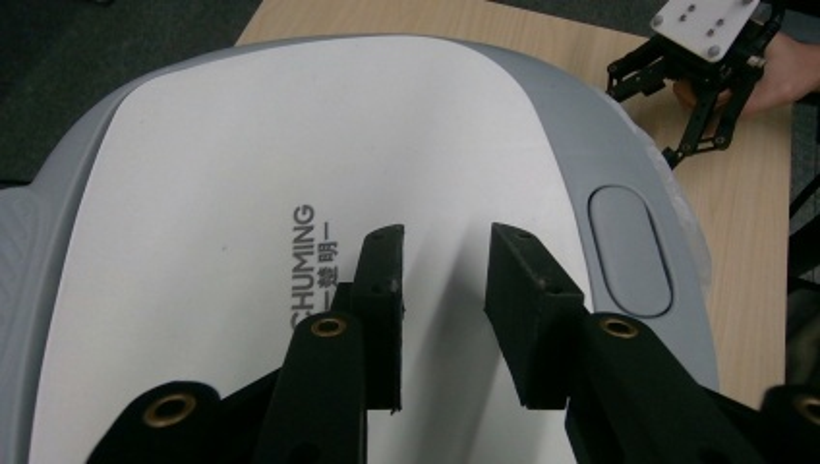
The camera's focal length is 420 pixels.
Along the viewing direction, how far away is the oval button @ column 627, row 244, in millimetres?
125 mm.
